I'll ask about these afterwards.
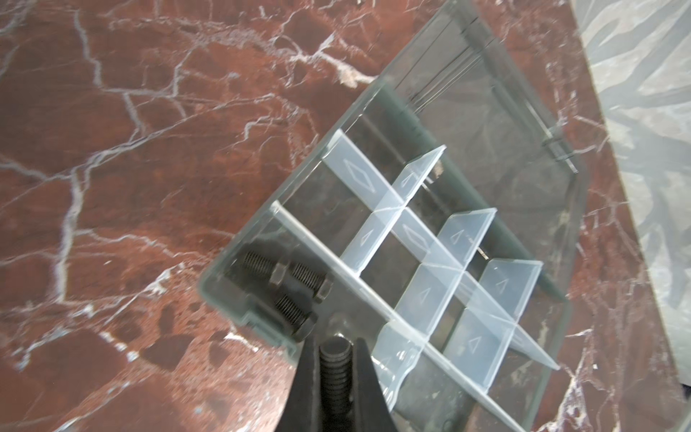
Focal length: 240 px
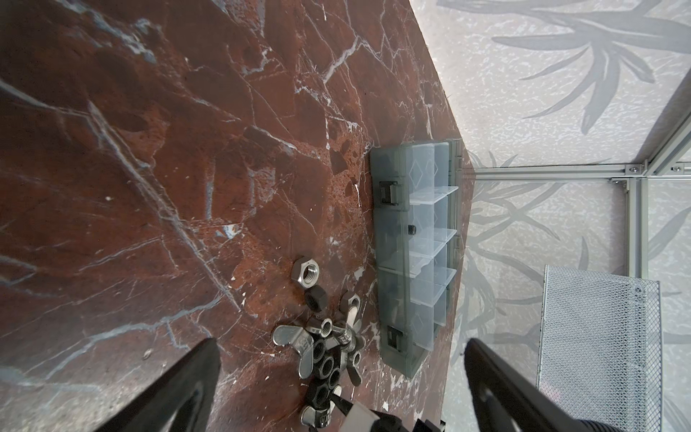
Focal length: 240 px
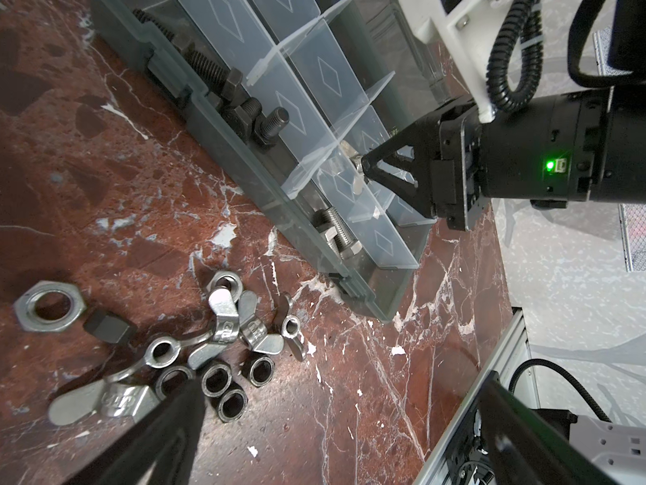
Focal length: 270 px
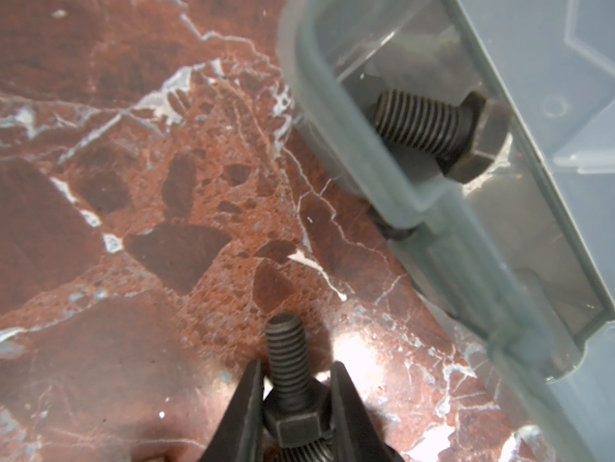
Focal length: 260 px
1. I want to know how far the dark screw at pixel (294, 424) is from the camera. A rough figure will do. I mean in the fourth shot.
82 mm
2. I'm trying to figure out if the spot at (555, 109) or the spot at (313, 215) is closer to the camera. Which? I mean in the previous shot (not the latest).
the spot at (555, 109)
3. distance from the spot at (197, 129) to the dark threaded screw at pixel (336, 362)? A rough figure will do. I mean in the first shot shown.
194 mm
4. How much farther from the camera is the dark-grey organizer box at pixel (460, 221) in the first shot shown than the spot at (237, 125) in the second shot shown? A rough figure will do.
75 mm
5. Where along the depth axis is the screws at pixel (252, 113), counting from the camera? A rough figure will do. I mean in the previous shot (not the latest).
220 mm
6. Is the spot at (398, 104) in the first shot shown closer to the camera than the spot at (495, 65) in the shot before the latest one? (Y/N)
N
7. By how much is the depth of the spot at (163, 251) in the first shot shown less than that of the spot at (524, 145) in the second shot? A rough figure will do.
478 mm
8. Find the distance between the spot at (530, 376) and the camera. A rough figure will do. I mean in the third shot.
618 mm
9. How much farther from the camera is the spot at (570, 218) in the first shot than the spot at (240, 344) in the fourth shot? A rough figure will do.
233 mm
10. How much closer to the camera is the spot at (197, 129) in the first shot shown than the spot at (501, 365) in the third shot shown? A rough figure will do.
329 mm
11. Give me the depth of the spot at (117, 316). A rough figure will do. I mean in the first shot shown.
166 mm
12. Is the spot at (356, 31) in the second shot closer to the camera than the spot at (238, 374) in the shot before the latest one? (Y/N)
N
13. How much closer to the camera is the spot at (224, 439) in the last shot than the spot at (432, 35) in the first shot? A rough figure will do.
220 mm
